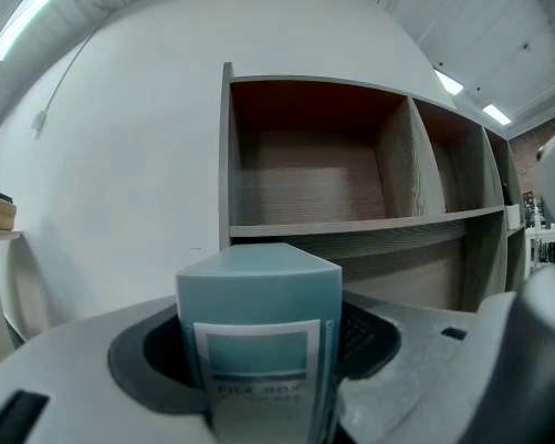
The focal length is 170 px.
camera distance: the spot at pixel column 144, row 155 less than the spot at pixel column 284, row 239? No.
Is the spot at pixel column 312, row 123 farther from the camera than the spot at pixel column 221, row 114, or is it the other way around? The spot at pixel column 312, row 123 lies farther out.
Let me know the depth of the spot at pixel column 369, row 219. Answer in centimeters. Close to 32.7 cm.
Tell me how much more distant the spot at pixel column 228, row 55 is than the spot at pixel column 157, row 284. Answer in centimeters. Estimated 4.8 cm.
